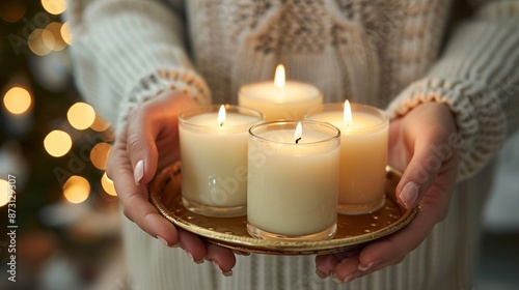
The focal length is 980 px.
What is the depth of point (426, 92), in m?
0.903
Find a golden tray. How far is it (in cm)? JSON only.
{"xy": [248, 243], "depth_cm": 73.2}
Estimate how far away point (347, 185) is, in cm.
83.1
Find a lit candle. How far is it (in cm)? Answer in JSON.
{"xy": [293, 180], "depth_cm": 76.8}
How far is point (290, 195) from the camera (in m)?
0.771
